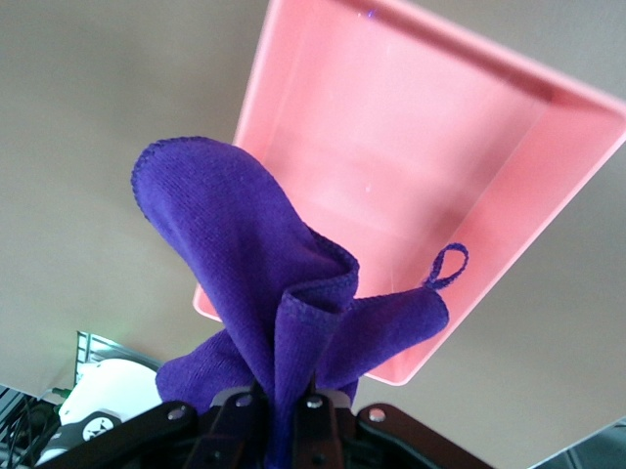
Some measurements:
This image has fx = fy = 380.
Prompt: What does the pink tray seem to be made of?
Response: Smooth plastic

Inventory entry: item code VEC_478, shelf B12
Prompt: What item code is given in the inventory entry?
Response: VEC_478

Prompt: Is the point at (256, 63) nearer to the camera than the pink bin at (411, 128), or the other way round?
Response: the point at (256, 63)

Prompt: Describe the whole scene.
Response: A black gripper is holding a bunched-up purple cloth with a small hanging loop. Behind the cloth is an empty pink tray on a plain, pale surface. At the lower left there is a white and black object near some wire mesh and dark cables.

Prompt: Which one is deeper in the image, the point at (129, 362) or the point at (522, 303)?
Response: the point at (129, 362)

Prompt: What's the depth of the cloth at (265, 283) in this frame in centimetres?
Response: roughly 13.1cm

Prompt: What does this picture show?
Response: It shows a robot-style gripper holding a purple cloth in front of a pink tray on a pale surface.

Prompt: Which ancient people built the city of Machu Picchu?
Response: The Inca built Machu Picchu.

